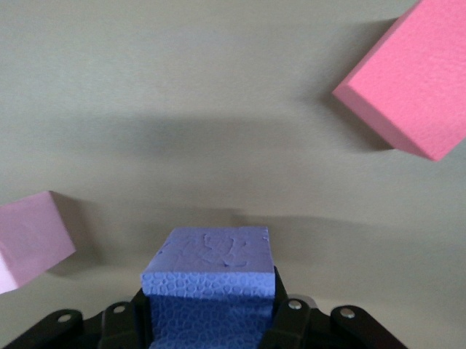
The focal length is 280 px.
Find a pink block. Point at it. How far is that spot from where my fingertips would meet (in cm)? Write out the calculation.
Where the fingertips would meet: at (216, 278), depth ~ 16.4 cm
Pink block: at (34, 239), depth ~ 23.2 cm
Forward = object depth - fingertip depth = 23.2 - 16.4 = 6.8 cm
Right of the fingertips ~ -15.5 cm
Down from the fingertips ~ -0.7 cm
Total distance = sqrt(forward**2 + right**2 + down**2) = sqrt(6.8**2 + (-15.5)**2 + (-0.7)**2) = 16.9 cm
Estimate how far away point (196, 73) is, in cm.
20.9
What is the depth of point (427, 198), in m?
0.196
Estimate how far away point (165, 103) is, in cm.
21.8
